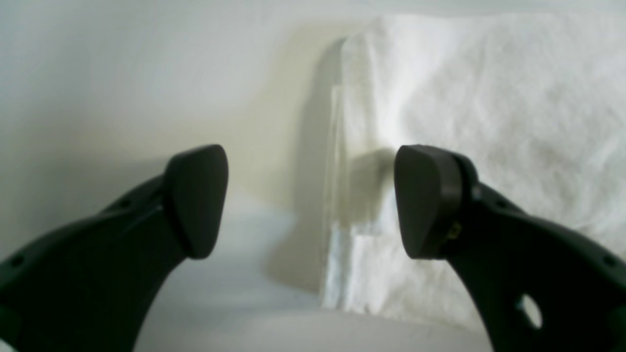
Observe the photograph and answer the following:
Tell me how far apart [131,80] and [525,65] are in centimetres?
22.7

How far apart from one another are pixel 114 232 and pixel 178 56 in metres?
0.142

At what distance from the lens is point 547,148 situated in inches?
5.02

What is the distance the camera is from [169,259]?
79 millimetres

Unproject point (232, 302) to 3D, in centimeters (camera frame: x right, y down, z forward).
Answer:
(-5.7, 8.3, 17.7)

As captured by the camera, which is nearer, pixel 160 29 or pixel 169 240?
pixel 169 240

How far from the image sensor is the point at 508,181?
5.23 inches

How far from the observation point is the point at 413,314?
0.500 feet

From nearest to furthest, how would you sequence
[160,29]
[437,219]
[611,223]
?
[437,219], [611,223], [160,29]

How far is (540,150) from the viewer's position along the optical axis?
0.128 m

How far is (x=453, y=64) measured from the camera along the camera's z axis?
0.132 m

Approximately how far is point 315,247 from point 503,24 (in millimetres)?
150

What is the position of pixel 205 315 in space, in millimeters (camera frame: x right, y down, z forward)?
(-79, 95, 184)

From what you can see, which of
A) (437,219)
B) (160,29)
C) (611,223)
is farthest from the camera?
(160,29)

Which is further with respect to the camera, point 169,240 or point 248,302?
point 248,302

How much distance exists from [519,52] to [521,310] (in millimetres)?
122

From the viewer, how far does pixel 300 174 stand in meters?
0.157

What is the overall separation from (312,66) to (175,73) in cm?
8.9

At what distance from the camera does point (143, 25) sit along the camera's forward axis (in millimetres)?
167

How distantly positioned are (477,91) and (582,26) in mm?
52

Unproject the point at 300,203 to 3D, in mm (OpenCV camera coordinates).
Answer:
(-11, 15, 159)

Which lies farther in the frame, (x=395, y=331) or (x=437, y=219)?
(x=395, y=331)

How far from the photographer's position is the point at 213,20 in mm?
157
